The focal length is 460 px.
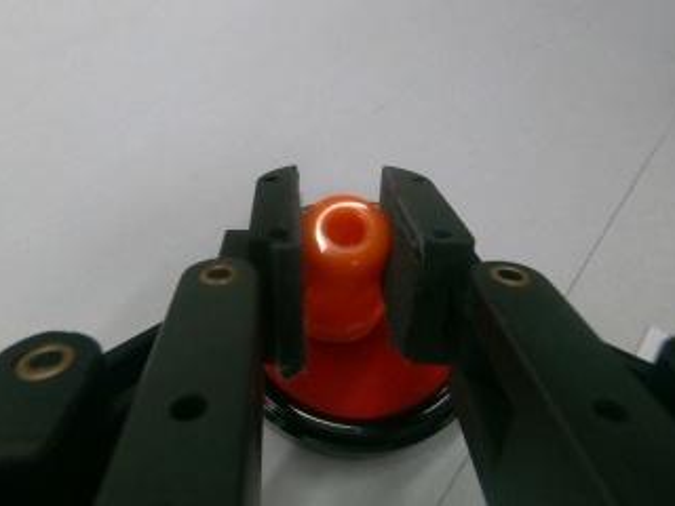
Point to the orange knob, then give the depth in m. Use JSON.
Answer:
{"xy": [344, 258], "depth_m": 0.097}

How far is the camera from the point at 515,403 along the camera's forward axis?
60 mm

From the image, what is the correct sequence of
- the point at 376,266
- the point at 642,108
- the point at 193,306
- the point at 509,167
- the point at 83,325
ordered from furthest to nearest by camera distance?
the point at 642,108 → the point at 509,167 → the point at 83,325 → the point at 376,266 → the point at 193,306

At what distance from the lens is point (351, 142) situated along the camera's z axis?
163 millimetres

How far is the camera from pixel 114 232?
13.7 centimetres

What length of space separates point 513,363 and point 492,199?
0.329 ft

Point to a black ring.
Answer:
(361, 435)

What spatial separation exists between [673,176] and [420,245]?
0.131 metres

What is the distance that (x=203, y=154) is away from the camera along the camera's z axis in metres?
0.156

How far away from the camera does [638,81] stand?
190 millimetres

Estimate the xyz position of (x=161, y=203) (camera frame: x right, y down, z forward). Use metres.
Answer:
(-0.057, -0.016, 0.144)

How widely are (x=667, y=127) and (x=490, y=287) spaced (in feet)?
0.495

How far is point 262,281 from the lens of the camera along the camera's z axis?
7.9 centimetres

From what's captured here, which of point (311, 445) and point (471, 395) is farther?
point (311, 445)

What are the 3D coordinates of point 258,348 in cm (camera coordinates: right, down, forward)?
(-1.2, 1.4, 6.6)

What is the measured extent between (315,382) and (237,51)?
14.7cm

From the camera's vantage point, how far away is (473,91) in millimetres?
182

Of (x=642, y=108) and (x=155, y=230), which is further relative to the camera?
(x=642, y=108)

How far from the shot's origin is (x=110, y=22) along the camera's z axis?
0.197 m
